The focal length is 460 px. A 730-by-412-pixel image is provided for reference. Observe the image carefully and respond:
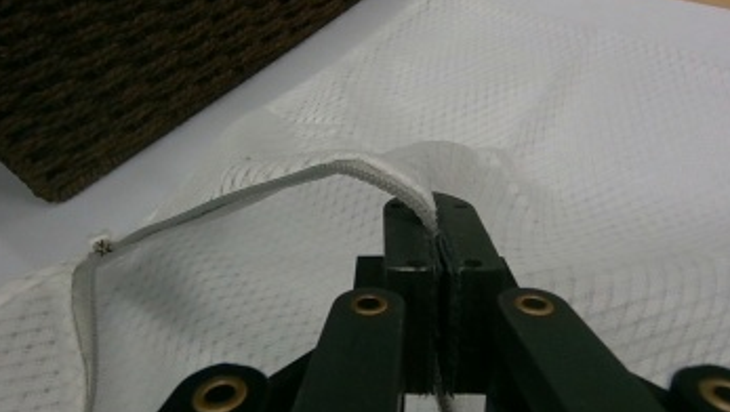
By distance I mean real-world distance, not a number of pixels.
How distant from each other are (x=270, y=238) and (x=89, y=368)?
3.43 inches

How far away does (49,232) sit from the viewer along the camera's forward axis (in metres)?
0.240

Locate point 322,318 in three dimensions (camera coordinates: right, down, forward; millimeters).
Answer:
(-17, 46, 187)

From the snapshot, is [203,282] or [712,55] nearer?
[203,282]

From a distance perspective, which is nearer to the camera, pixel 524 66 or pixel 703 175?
pixel 703 175

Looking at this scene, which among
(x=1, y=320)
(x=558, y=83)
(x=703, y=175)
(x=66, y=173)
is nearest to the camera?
(x=1, y=320)

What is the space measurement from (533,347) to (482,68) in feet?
0.844

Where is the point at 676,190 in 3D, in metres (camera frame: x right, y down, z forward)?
(0.149, -0.007, 0.211)

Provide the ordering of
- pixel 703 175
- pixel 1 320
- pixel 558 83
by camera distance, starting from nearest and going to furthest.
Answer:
pixel 1 320 < pixel 703 175 < pixel 558 83

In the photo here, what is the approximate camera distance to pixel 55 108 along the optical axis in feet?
0.748

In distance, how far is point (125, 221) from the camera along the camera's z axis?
9.42 inches

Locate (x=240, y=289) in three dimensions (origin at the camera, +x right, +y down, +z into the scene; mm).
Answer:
(-53, 36, 199)

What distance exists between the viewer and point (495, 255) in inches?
3.22

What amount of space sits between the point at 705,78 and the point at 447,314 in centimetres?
27.5

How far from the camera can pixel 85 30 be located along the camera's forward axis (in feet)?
0.732

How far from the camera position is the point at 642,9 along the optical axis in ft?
1.025

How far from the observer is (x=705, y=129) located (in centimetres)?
23.4

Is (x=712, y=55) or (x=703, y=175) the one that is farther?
(x=712, y=55)

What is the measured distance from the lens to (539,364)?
0.057 m

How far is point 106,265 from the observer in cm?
21.5

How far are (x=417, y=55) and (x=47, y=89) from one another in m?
0.208

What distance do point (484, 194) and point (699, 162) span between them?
0.110 metres

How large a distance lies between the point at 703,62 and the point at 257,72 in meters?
0.284
